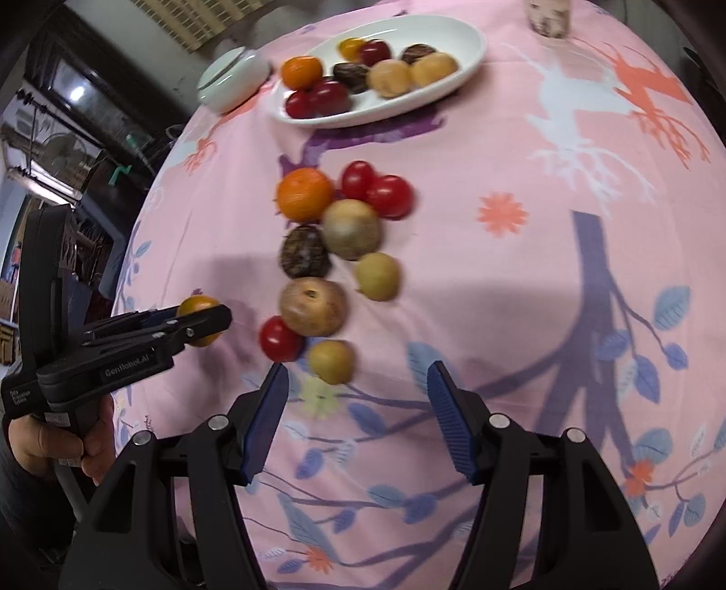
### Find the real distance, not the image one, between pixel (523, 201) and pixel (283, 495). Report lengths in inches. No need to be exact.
10 in

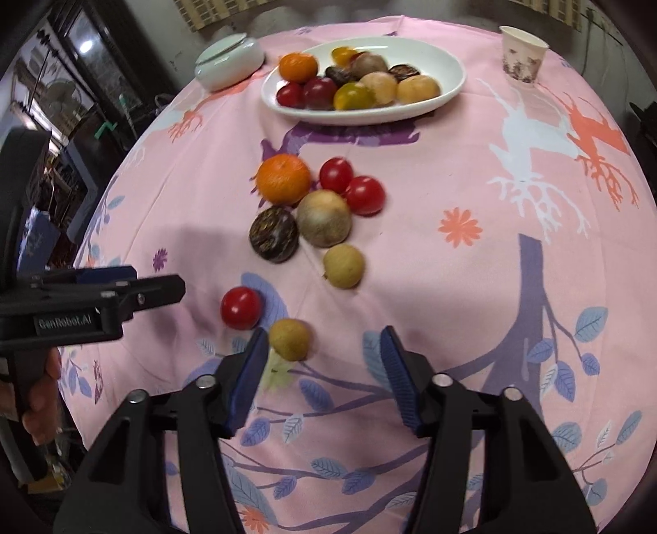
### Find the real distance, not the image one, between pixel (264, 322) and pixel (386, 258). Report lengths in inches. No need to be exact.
4 in

